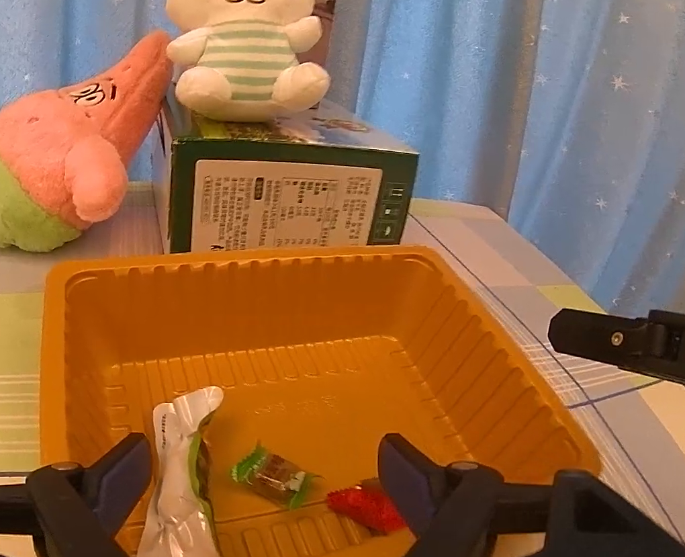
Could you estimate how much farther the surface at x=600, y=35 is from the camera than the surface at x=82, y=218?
By about 327 millimetres.
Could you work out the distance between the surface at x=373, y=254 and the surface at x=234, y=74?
Roughly 168 millimetres in a straight line.
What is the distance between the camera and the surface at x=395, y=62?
Approximately 713 millimetres.
